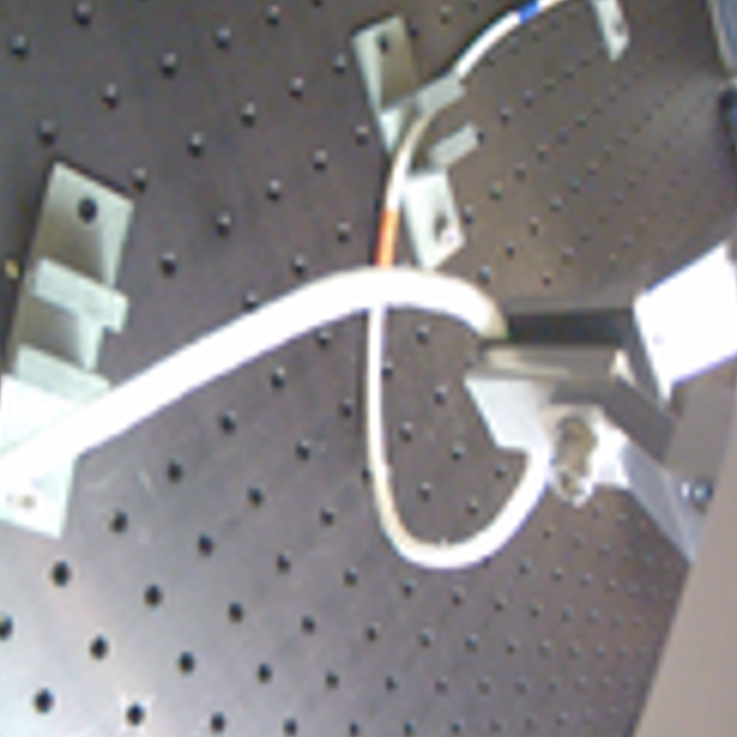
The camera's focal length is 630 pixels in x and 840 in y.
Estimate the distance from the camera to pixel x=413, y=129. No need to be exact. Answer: Somewhere near 11 inches.
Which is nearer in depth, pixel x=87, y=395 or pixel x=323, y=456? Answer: That would be pixel x=87, y=395.
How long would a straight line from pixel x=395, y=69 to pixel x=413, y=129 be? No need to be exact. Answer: About 1 inch apart.
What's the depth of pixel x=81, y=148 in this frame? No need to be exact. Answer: Somewhere near 8 inches.
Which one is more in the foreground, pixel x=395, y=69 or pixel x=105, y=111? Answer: pixel x=105, y=111
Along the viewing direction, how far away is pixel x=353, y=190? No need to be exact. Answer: Its depth is about 11 inches.
